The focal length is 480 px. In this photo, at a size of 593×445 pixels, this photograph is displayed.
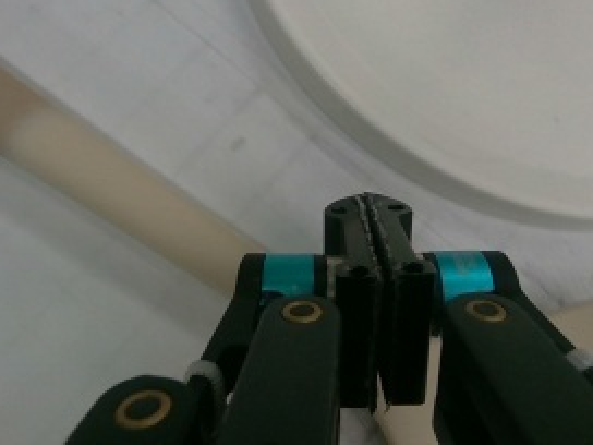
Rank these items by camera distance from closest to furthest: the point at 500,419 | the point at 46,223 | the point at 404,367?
the point at 500,419
the point at 404,367
the point at 46,223

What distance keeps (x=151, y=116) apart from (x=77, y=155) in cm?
2.1

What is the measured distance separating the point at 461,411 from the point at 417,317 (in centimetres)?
1.5

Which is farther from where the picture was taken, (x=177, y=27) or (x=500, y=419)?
(x=177, y=27)

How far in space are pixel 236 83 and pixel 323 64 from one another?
25 millimetres

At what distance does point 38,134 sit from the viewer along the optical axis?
0.117 meters

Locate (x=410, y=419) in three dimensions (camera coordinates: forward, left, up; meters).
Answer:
(0.101, -0.025, -0.042)

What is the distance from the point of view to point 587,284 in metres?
0.129

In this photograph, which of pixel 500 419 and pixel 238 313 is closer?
pixel 500 419

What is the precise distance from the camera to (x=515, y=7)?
0.441 feet

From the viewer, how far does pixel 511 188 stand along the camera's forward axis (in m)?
0.121

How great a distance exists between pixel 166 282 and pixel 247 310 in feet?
0.150

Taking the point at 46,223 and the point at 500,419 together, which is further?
the point at 46,223

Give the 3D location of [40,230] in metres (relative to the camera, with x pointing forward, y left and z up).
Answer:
(0.116, 0.061, -0.002)

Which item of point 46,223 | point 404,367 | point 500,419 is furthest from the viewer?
point 46,223

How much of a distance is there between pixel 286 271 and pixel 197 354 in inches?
1.75

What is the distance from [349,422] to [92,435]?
7.6 centimetres

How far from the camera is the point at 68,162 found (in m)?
0.117

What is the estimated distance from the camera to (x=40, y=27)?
12.6 cm

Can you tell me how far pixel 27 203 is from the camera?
117 millimetres

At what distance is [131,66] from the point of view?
0.127m

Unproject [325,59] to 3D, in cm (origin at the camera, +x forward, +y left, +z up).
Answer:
(12.2, -0.8, 4.2)

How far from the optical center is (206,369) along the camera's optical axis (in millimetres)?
66
